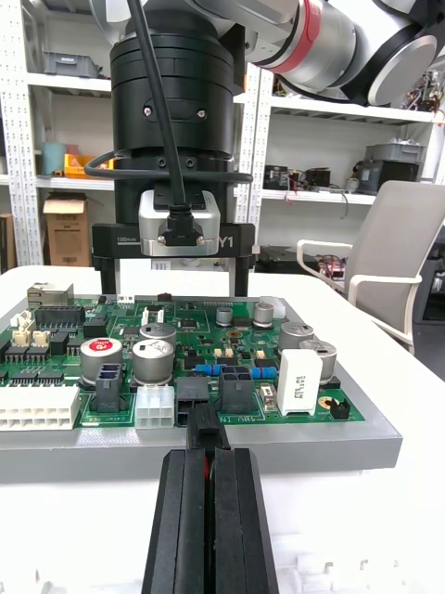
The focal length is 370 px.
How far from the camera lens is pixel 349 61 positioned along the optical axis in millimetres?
364

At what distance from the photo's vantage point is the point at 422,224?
1.233 metres

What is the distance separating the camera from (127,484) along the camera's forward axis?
0.437 feet

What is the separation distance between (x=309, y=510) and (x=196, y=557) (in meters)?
0.094

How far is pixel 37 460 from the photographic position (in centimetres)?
12.3

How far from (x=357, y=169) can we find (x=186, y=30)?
9.635 ft

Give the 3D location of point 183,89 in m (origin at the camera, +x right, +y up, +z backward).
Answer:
(-0.023, 0.132, -0.232)

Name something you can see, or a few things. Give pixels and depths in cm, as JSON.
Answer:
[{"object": "plug", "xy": [204, 433], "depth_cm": 11.6}, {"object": "black header", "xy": [191, 390], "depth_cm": 14.0}]

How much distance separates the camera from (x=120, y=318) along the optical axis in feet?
0.763

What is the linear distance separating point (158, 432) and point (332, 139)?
304.2 centimetres

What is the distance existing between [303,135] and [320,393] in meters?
2.913

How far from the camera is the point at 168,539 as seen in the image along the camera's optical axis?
0.075m

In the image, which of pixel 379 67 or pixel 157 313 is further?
pixel 379 67

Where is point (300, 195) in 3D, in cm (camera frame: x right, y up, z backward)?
(56.1, 69.1, -250.4)

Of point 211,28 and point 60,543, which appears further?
point 211,28

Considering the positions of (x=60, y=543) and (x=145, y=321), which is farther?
(x=145, y=321)

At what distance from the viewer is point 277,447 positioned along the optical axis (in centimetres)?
13.2

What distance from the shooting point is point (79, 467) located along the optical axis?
0.127 meters
